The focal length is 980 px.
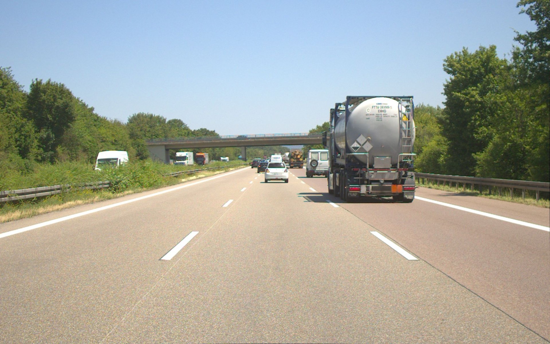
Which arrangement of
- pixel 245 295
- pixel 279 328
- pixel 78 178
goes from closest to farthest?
pixel 279 328
pixel 245 295
pixel 78 178

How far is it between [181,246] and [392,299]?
275 inches

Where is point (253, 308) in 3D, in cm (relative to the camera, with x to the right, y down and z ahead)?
(-20, 143, 1009)

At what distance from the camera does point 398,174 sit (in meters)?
34.6

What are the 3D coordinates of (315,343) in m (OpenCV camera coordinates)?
(0.35, 1.45, 8.19)

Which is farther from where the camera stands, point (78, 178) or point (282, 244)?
point (78, 178)

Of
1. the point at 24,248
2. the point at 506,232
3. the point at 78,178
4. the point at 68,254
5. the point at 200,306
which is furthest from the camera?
the point at 78,178

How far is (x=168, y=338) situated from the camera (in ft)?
27.7

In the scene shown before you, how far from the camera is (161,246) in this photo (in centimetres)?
1728

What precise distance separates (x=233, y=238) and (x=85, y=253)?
148 inches

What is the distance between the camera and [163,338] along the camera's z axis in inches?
332

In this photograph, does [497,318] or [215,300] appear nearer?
[497,318]

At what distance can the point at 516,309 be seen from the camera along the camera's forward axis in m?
10.0

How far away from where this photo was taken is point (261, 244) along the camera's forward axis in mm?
17721

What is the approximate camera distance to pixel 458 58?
64922 millimetres

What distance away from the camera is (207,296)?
11.0m

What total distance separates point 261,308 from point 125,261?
511 centimetres

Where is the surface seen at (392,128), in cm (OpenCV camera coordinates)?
(419, -140, 3449)

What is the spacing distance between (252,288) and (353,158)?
25.7 metres

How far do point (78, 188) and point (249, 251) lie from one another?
2167 centimetres

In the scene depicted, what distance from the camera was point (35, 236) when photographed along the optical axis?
1958 cm

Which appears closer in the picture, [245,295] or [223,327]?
[223,327]

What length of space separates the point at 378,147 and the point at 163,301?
24.6m
